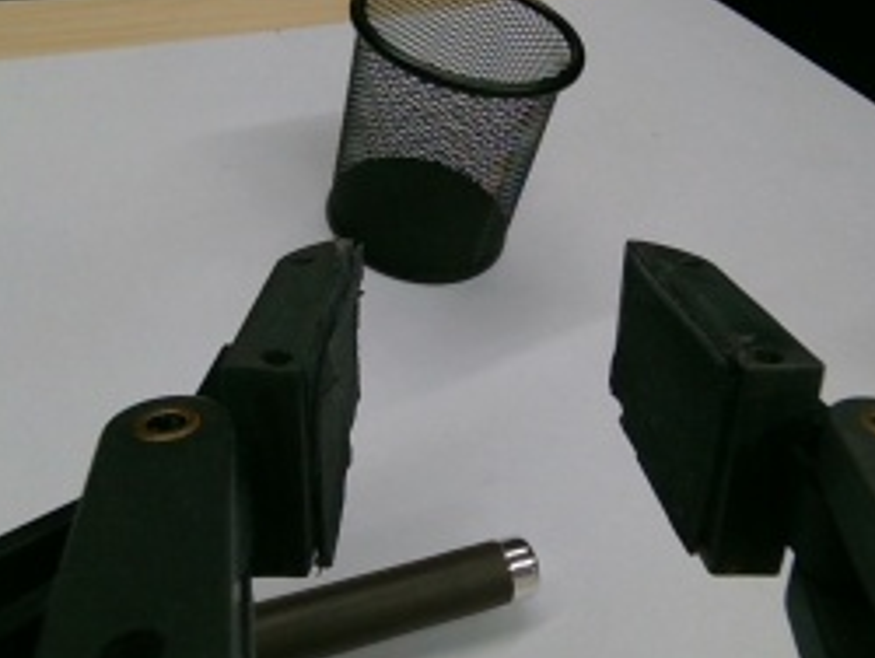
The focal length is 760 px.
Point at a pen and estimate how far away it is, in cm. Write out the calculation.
Position in the image: (400, 596)
Opposite edges: (385, 571), (401, 632)
Apparent size = sqrt((401 - 385)**2 + (632 - 571)**2) = 63 px
Physical size ~ 1.7 cm
Distance = focal length * physical size / apparent size = 760 * 1.7 / 63 = 20.5 cm
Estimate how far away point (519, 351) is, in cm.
31.0
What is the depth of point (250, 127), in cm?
37.5
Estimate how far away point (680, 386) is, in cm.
8.7
